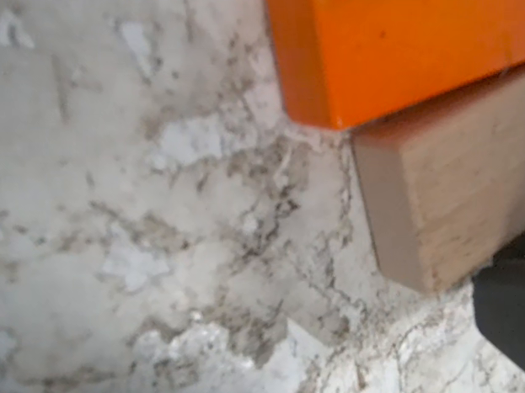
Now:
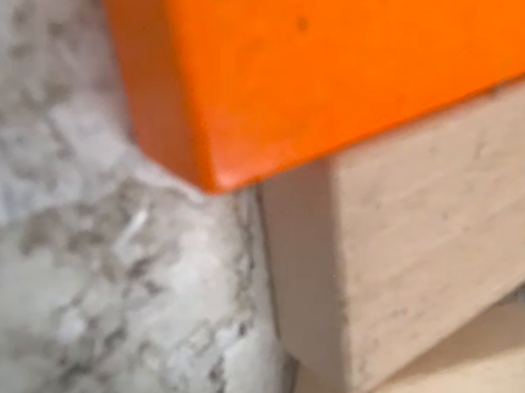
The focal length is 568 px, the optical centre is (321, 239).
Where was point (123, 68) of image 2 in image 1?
[281, 68]
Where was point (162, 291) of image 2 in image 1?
[297, 208]
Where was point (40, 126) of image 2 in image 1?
[239, 102]
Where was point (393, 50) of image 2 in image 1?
[433, 47]
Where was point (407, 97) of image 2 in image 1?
[444, 75]
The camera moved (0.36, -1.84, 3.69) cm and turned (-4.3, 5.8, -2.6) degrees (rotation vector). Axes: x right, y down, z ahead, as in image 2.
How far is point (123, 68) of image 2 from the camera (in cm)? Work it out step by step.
In image 1: (281, 68)
Lens distortion: small, but non-square pixels can throw off triangulation
Depth ≈ 5.0 cm
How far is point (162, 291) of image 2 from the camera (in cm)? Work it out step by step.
In image 1: (297, 208)
Lens distortion: small
Corrected for the turn = (297, 208) rotated by (4.3, -5.8, 2.6) degrees = (241, 162)
Shift in y = 162 - 291 = -129 px
Pixels from centre = 162 - 239 = -77 px
Depth = (focal length * move down - pixels from centre * move ahead) / shift = (568 * (-1.84) - (-77) * 3.69) / (-129) = (-1045.12 - (-284.13)) / (-129) = -760.99 / (-129) = 5.9 cm
